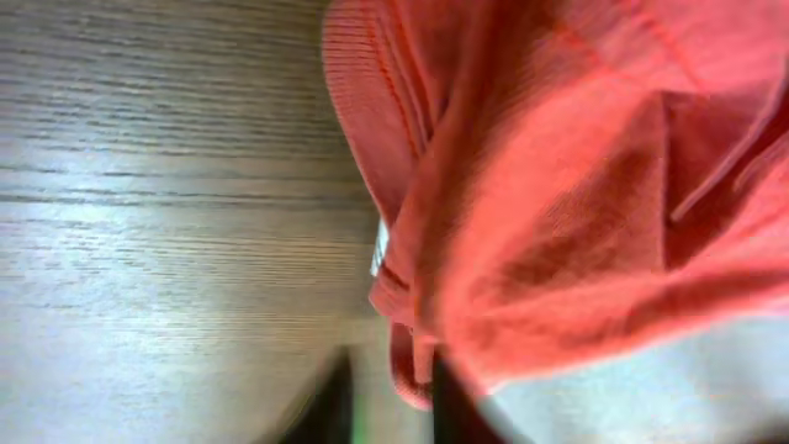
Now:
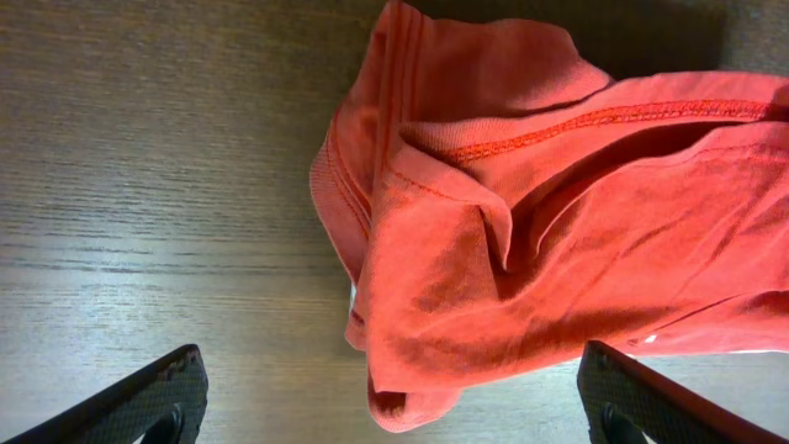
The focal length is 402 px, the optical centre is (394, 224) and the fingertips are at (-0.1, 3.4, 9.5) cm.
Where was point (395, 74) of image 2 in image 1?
out of view
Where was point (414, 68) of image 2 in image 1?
out of view
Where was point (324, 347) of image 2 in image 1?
[332, 304]
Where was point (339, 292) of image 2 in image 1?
[359, 234]
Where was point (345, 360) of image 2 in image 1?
[359, 319]
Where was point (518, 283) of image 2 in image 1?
[695, 241]
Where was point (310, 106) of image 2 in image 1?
out of view
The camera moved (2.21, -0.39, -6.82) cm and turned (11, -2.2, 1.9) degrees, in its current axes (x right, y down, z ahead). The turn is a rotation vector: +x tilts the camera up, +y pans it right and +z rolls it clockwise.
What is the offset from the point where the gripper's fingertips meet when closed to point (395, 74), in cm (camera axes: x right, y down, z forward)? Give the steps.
Match in image 1: out of view, so can't triangulate
Depth ≈ 13.3 cm
Right of the camera = (x − centre x) × depth ÷ focal length = (395 − 394) × 13.3 ÷ 402 = 0.0 cm
Down from the camera = (y − centre y) × depth ÷ focal length = (74 − 224) × 13.3 ÷ 402 = -5.0 cm
Offset = (right, down, depth) − fingertips = (0.0, -5.0, 13.3) − (-0.1, 3.4, 9.5) = (0.1, -8.4, 3.8) cm
Between the fingers? no
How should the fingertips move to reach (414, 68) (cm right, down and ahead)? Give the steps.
Match in image 1: out of view, so can't triangulate
Depth ≈ 13.3 cm
Right of the camera = (x − centre x) × depth ÷ focal length = (414 − 394) × 13.3 ÷ 402 = 0.7 cm
Down from the camera = (y − centre y) × depth ÷ focal length = (68 − 224) × 13.3 ÷ 402 = -5.2 cm
Offset = (right, down, depth) − fingertips = (0.7, -5.2, 13.3) − (-0.1, 3.4, 9.5) = (0.8, -8.6, 3.8) cm
Between the fingers? no
